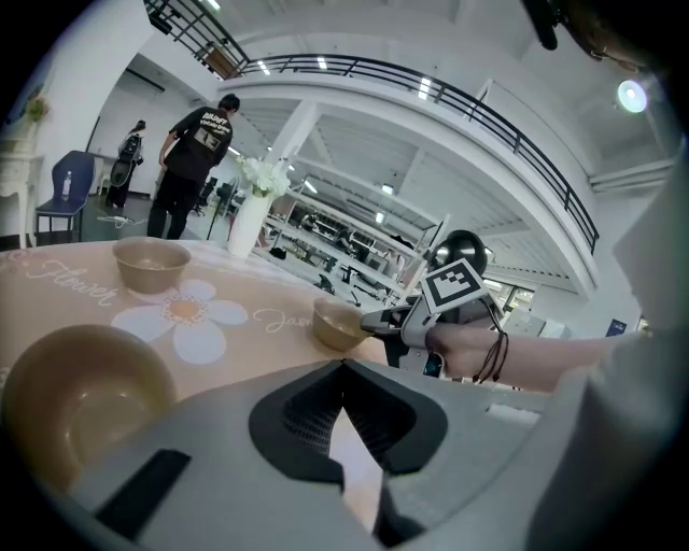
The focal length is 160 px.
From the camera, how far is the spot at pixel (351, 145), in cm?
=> 253.1 centimetres
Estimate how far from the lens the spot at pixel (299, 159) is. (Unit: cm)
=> 165.7 centimetres
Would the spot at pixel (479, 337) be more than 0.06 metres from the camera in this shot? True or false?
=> True
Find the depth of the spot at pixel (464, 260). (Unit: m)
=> 0.169 metres
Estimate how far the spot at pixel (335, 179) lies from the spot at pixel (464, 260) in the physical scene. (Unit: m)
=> 2.296 metres
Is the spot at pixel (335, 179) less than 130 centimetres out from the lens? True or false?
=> False
